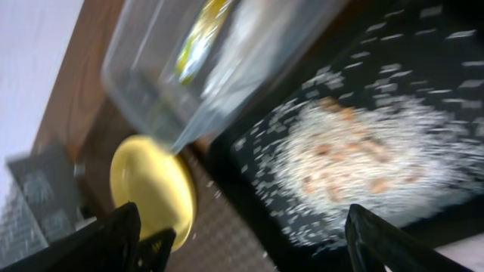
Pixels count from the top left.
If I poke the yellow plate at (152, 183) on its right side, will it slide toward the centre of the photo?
No.
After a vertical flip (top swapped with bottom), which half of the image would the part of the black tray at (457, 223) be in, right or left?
Right.
